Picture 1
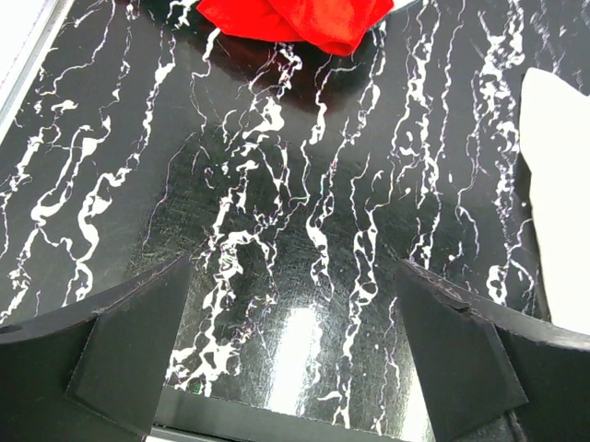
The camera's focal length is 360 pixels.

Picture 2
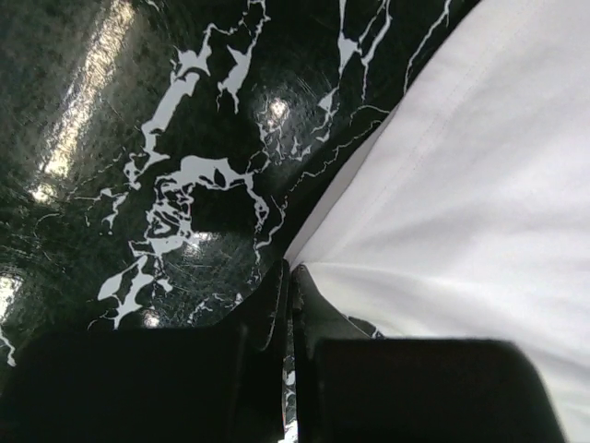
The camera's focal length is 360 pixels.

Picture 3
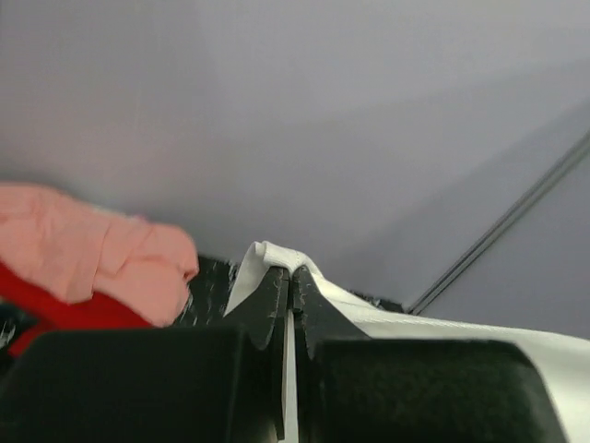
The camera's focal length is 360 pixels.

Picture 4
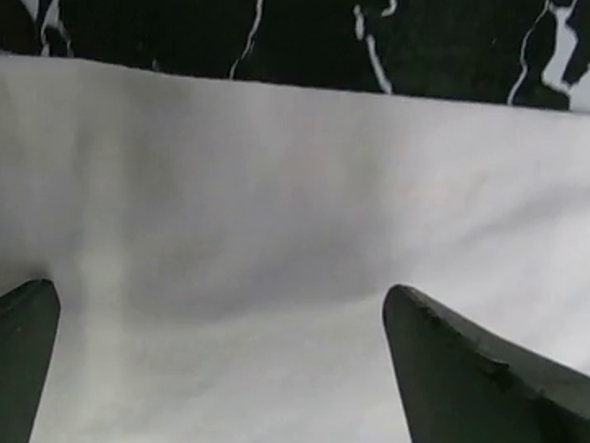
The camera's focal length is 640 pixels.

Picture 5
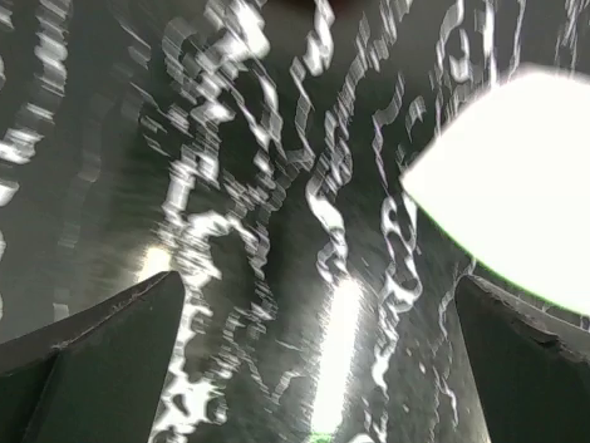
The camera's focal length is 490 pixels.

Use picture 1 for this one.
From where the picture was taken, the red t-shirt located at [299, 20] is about 35 cm away.
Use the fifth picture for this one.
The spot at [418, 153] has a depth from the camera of 36 cm.
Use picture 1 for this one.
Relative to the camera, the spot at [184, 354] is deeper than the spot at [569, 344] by 27 cm.
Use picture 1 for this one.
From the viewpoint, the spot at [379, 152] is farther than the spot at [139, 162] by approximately 5 cm.
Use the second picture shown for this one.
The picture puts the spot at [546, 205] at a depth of 18 cm.
